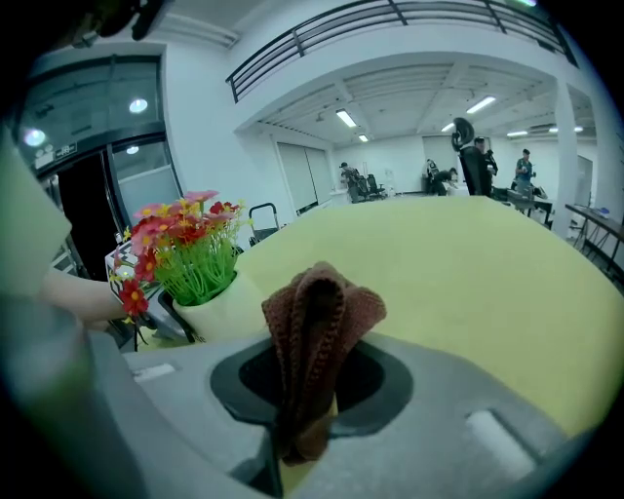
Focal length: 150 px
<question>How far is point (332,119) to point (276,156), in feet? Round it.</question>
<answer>6 ft</answer>
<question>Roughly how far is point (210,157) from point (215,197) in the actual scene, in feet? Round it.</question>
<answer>2 ft</answer>
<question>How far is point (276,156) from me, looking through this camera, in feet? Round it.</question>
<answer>10 ft</answer>
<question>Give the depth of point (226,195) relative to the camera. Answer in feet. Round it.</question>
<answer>7 ft</answer>
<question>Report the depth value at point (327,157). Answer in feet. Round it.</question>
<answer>18 ft</answer>
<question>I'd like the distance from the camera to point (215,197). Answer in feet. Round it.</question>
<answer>7 ft</answer>
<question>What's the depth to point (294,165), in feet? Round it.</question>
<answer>13 ft</answer>
